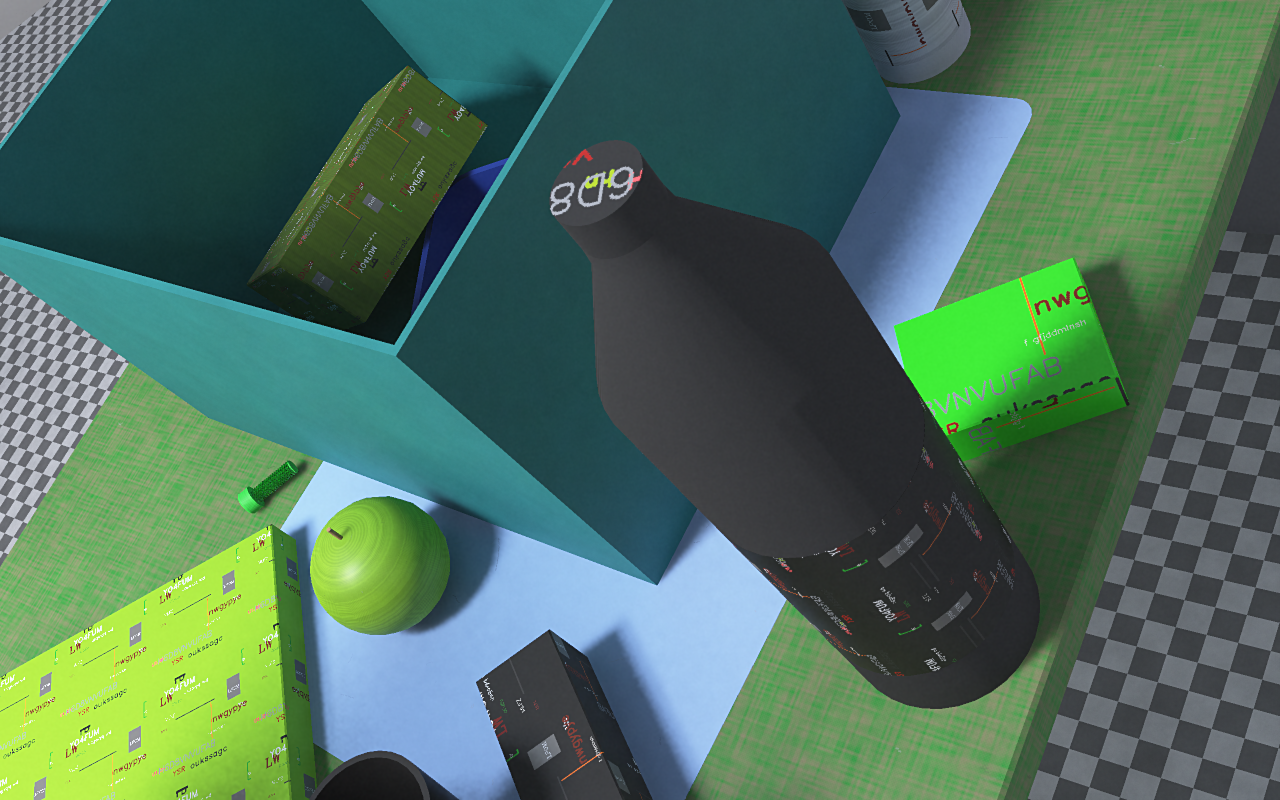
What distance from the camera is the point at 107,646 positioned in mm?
840

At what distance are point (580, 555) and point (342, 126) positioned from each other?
0.411m

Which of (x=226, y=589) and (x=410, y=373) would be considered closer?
(x=410, y=373)

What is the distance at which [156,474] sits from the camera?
944mm

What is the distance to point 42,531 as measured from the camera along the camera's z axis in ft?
3.192

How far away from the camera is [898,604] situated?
20.28 inches

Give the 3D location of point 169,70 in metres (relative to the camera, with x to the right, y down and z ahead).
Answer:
(-0.294, -0.206, 0.870)

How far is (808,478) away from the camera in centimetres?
44.4

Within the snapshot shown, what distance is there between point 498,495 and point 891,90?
32.8 cm

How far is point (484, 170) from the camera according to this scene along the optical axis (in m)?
0.872

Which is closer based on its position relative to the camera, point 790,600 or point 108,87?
point 790,600

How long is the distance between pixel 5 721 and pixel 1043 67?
0.718 m

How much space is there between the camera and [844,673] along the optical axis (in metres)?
0.625

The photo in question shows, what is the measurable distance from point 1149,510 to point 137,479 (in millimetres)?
1102

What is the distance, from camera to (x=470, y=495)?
2.386 ft

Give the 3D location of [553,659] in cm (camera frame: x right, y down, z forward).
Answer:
(-4.1, 12.2, 65.7)

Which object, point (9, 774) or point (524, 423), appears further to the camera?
point (9, 774)

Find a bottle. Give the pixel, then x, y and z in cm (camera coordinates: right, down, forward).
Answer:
(796,431), at (4.8, 1.0, 42.6)
